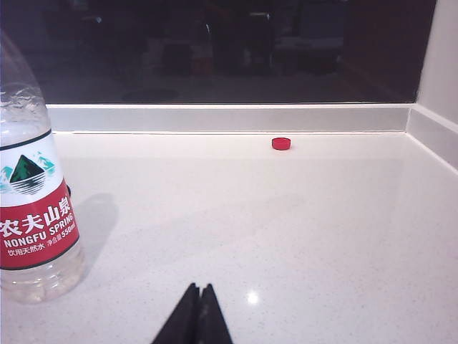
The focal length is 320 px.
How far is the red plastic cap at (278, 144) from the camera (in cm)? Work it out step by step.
Real size ≈ 3.1 cm
Edges: (272, 144), (290, 144)
Size in the image = 290 − 272 = 18 px
Distance from the camera = focal length × real size ÷ size in the image = 320 × 3.1 ÷ 18 = 55.1 cm
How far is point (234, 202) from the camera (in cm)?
39.5
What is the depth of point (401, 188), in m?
0.425
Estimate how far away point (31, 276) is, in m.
0.240
